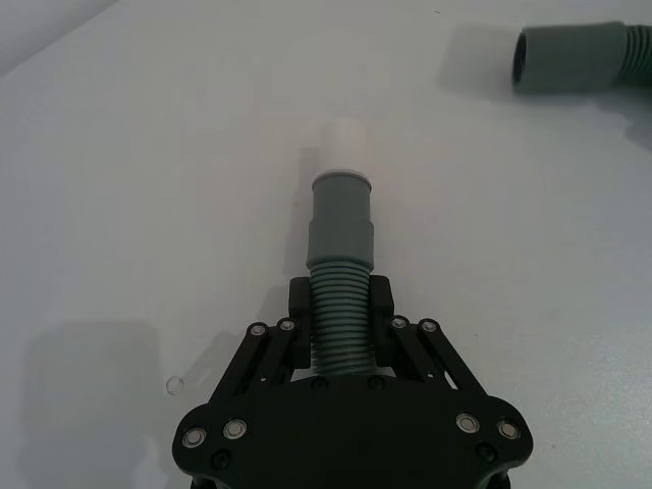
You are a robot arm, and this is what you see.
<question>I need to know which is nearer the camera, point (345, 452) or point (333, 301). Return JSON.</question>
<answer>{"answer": "point (345, 452)"}</answer>
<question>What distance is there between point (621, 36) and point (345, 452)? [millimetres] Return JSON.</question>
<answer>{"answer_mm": 200}</answer>
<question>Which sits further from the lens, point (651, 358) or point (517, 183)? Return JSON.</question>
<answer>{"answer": "point (517, 183)"}</answer>
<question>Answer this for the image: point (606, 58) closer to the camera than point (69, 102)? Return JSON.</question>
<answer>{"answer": true}</answer>
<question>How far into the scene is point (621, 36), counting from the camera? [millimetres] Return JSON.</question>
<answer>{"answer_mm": 170}</answer>
